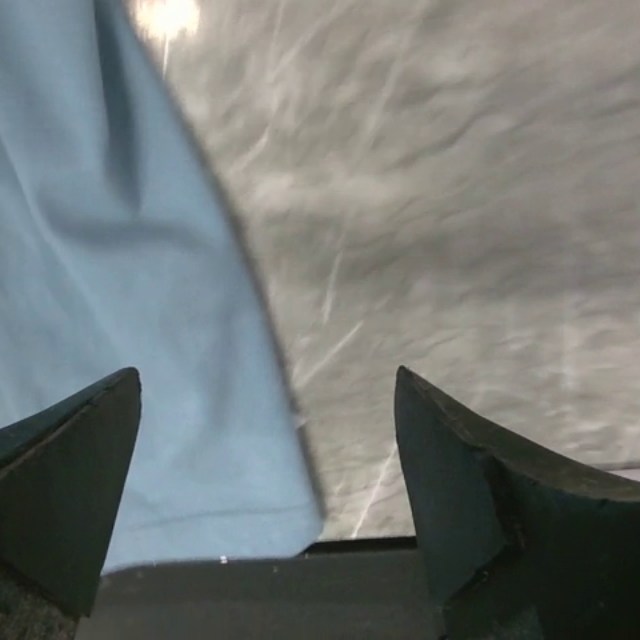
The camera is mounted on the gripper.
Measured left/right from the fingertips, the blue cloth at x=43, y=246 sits 8.9 cm to the left.
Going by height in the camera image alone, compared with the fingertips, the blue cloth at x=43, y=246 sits higher.
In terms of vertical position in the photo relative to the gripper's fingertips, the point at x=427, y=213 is further up.
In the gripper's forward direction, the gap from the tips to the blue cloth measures 7.0 cm.
